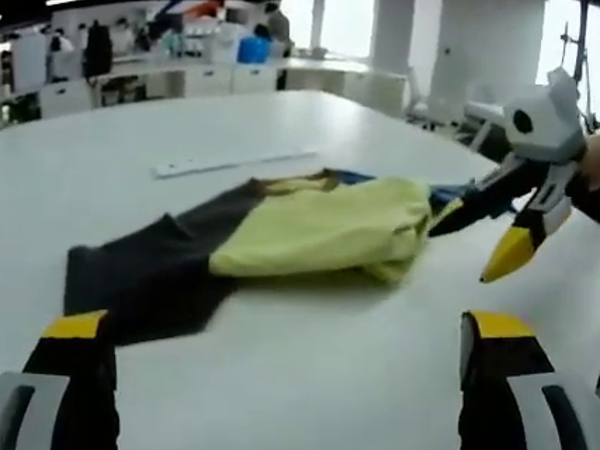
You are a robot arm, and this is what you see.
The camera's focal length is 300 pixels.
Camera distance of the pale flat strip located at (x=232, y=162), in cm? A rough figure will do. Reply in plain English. The estimated depth of the pale flat strip located at (x=232, y=162) from the camera is 48 cm.
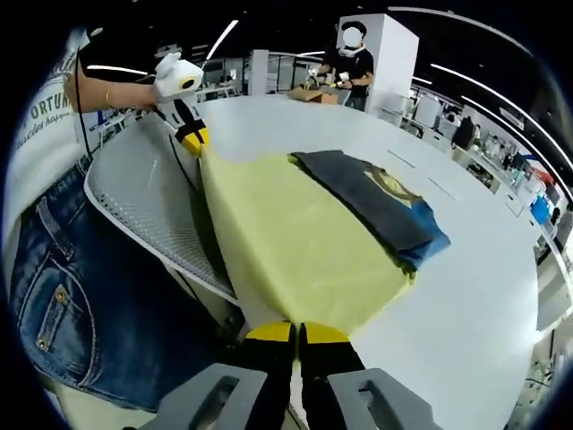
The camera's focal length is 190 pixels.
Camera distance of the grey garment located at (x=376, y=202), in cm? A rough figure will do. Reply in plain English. The estimated depth of the grey garment located at (x=376, y=202) from the camera is 31 cm.
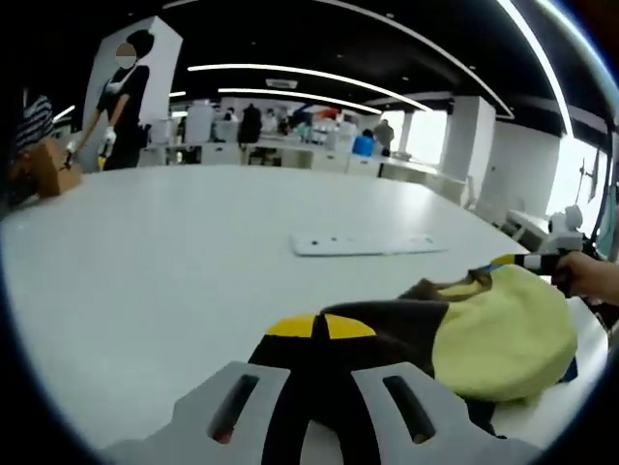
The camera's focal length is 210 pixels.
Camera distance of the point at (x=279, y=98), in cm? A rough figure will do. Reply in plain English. The estimated depth of the point at (x=279, y=98) from the camera is 499 cm.
